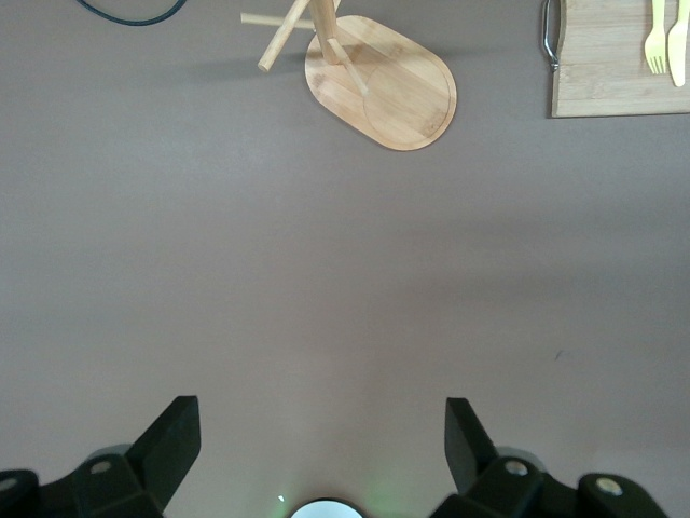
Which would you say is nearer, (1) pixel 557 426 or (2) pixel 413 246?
(2) pixel 413 246

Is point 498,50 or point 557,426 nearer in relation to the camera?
point 498,50

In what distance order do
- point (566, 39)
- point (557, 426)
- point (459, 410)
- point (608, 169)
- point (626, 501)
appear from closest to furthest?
1. point (626, 501)
2. point (459, 410)
3. point (566, 39)
4. point (608, 169)
5. point (557, 426)

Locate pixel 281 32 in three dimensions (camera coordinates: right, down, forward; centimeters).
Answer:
(-5.4, -18.7, 33.7)

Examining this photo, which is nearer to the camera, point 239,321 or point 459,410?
point 459,410

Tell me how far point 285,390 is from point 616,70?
2.182 feet

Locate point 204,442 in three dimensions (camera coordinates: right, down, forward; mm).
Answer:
(-241, 300, 695)

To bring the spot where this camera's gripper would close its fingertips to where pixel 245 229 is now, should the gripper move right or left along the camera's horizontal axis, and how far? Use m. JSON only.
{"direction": "left", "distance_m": 0.144}

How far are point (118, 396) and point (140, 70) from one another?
1.661ft

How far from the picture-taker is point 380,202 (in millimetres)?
613

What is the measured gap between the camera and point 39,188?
61.6 centimetres

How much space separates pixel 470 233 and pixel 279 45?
1.288ft

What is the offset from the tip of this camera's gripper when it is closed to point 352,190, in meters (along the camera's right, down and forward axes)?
(0.016, -0.169, 0.446)

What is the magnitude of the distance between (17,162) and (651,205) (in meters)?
0.934

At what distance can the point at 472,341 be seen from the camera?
25.74 inches

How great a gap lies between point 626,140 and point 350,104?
0.397 m

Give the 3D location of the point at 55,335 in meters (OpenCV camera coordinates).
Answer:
(-0.468, 0.114, 0.661)

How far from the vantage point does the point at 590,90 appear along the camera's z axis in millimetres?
563

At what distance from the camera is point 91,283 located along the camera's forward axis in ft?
2.110

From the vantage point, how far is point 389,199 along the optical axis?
0.612 m

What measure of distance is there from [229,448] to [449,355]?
1.300 feet

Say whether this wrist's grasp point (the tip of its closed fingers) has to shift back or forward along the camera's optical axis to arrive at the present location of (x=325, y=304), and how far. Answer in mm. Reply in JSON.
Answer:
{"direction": "forward", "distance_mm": 481}

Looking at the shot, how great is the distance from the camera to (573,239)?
0.620 metres

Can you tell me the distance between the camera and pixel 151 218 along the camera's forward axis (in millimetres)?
623

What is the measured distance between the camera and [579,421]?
678mm

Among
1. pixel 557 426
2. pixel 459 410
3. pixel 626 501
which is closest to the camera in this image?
pixel 626 501

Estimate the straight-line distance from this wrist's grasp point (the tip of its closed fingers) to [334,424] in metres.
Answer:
0.558
